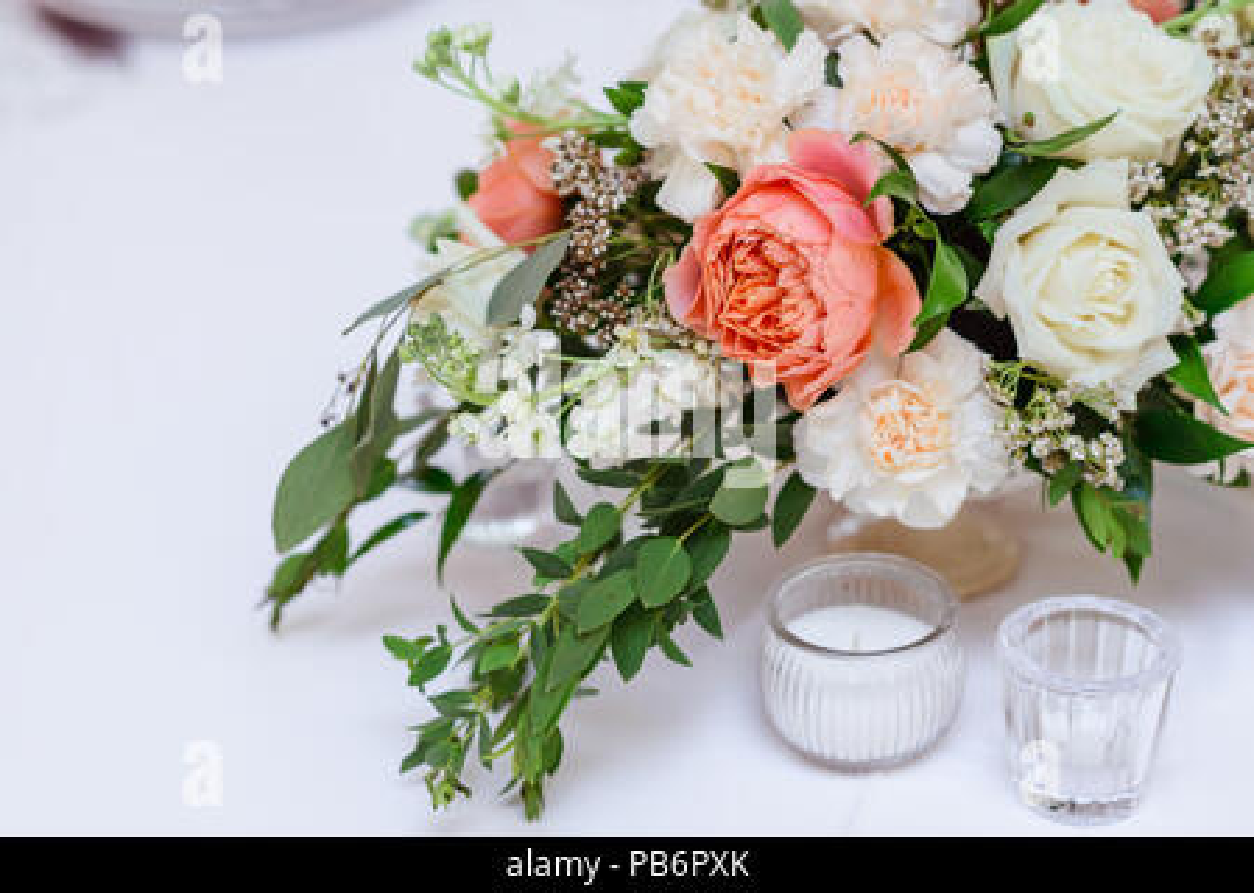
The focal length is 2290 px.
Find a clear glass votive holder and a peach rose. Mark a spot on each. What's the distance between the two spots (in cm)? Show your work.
Clear glass votive holder: at (1085, 704), depth ~ 74.3 cm
Peach rose: at (800, 272), depth ~ 72.3 cm
Difference across the image ~ 16.8 cm
Depth difference = 74.3 - 72.3 = 2.0 cm
Straight-line distance = sqrt(difference across the image**2 + depth difference**2) = sqrt(16.8**2 + 2.0**2) = 16.9 cm
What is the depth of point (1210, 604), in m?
0.843
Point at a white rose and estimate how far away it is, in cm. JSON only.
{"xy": [1087, 283], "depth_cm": 72.5}
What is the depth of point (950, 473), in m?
0.749
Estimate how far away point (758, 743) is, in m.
0.793
